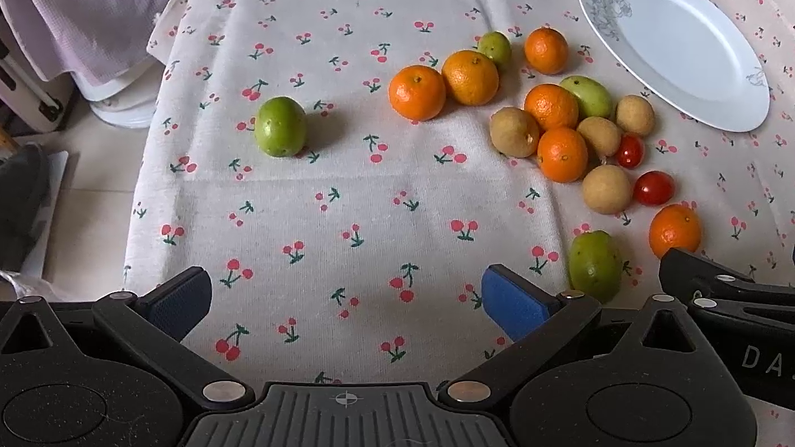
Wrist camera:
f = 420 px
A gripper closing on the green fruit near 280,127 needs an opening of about 2.8 centimetres.
